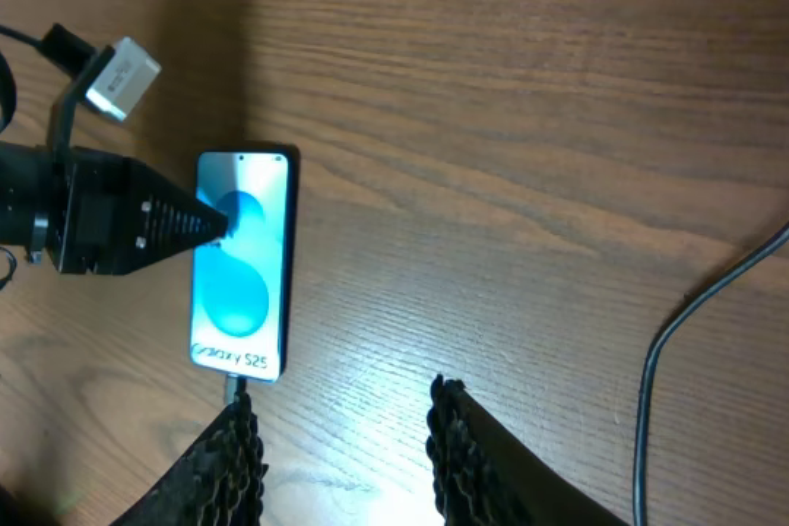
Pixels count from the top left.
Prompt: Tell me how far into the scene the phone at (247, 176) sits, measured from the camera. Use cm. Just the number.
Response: 32.3

